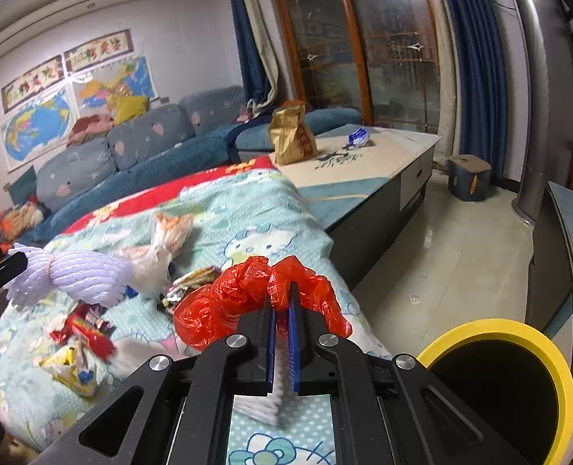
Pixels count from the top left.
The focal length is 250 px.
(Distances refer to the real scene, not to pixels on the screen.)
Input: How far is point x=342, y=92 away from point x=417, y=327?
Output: 2.33 m.
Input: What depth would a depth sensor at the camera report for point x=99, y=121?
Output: 1.90 m.
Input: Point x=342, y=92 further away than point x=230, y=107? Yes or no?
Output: No.
